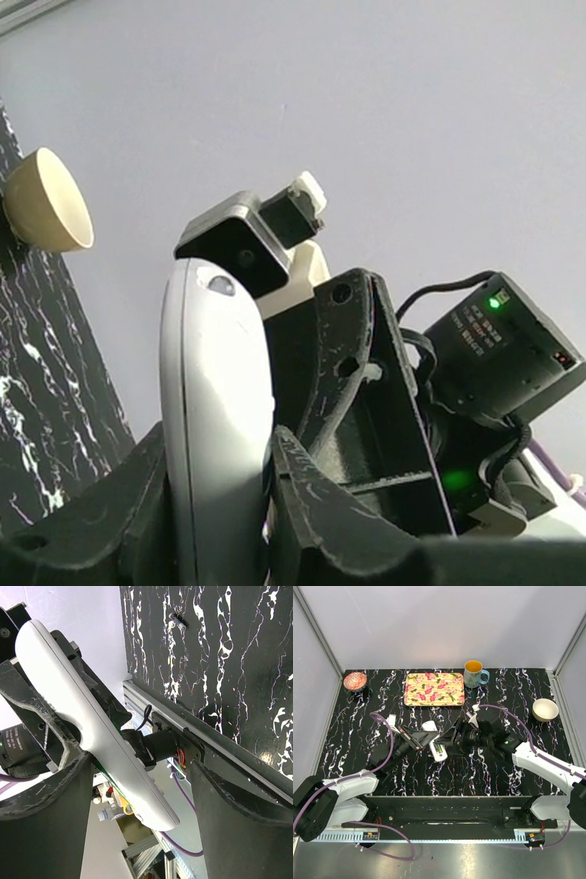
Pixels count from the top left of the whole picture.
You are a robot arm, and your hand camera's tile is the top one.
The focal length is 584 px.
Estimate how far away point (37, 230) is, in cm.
61.1
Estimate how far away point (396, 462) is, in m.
0.203
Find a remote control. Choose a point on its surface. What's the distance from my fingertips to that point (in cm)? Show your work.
Where the fingertips would meet: pixel (221, 439), depth ≈ 14.9 cm
Remote control: pixel (215, 433), depth ≈ 9.9 cm
Forward = object depth - fingertip depth = 9.9 - 14.9 = -5.0 cm
Right of the fingertips ≈ 0.0 cm
Down from the fingertips ≈ -0.7 cm
Distance = √(forward² + right² + down²) = √((-5.0)² + 0.0² + (-0.7)²) = 5.0 cm
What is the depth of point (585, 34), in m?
0.703
